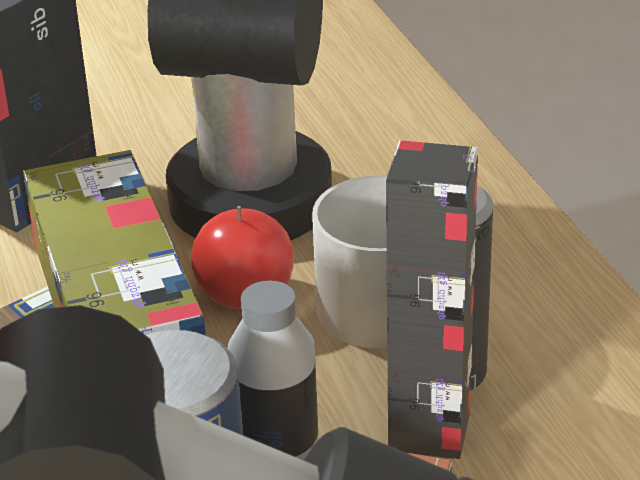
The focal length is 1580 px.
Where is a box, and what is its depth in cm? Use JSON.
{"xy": [430, 295], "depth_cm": 86.5}
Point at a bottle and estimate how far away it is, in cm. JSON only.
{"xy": [276, 370], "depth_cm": 87.6}
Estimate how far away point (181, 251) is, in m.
1.113
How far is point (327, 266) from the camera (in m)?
1.001
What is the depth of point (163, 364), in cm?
84.0
